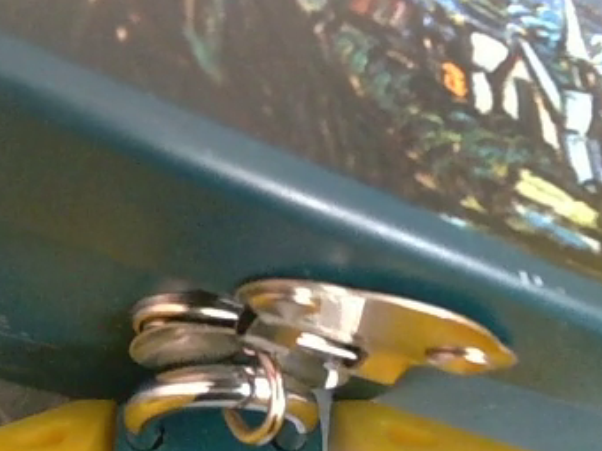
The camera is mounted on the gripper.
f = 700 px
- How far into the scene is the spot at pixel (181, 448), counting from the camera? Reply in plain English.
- Estimated at 8.0 cm.
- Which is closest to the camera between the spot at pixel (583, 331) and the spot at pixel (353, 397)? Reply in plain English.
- The spot at pixel (583, 331), I think.
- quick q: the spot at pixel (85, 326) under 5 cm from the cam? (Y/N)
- N.
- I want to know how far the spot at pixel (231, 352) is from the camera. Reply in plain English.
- The spot at pixel (231, 352) sits about 7.2 cm away.
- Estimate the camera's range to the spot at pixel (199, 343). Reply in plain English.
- It's roughly 7.0 cm from the lens.
